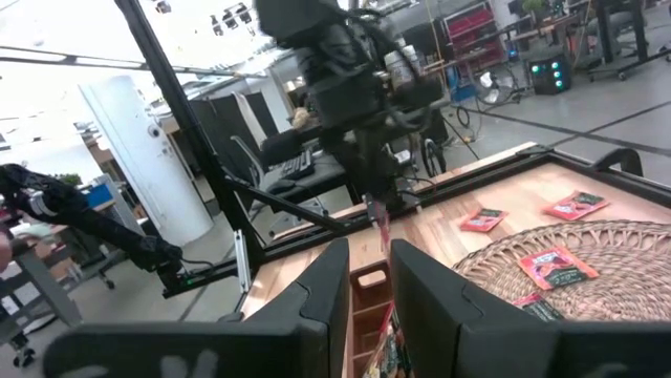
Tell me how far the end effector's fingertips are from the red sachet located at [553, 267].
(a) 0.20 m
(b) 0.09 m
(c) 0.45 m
(c) 0.45 m

